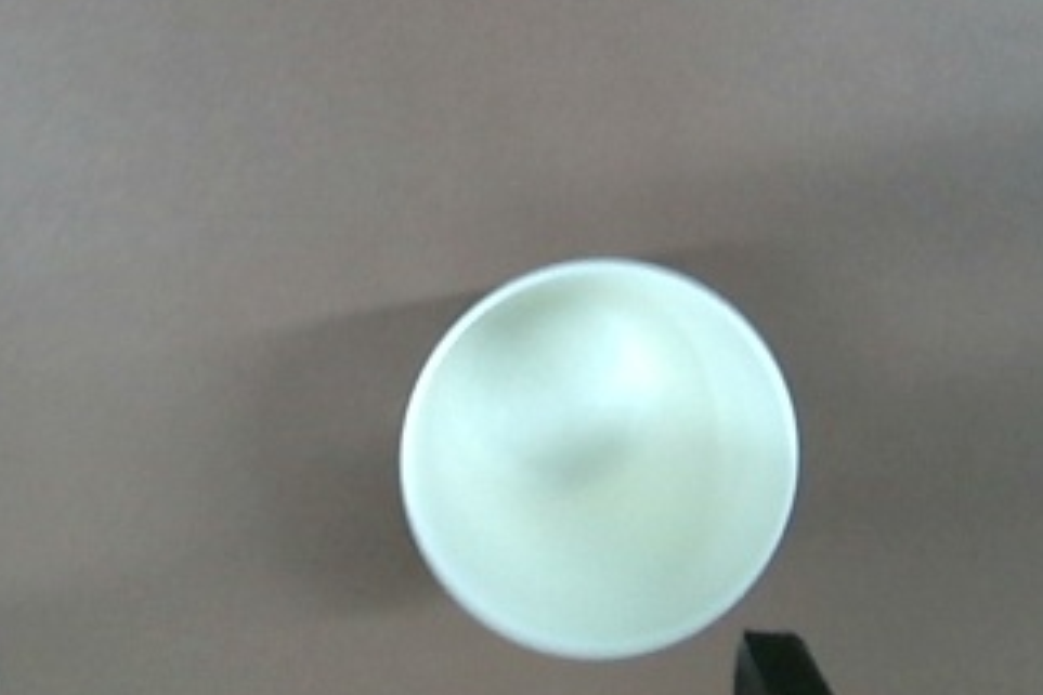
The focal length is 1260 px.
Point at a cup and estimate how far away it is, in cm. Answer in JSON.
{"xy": [602, 453], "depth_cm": 32.5}
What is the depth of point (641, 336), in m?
0.32
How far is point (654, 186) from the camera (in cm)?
32.5
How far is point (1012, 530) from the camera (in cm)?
33.1
